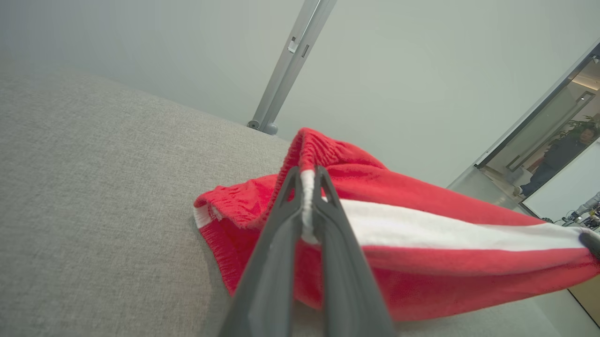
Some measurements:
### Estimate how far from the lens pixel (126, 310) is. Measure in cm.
13.4 cm

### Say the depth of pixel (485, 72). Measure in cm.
82.9 cm

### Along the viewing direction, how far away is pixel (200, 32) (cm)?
55.2 cm

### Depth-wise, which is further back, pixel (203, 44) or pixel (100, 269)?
pixel (203, 44)

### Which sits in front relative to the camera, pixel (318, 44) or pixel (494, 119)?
pixel (318, 44)

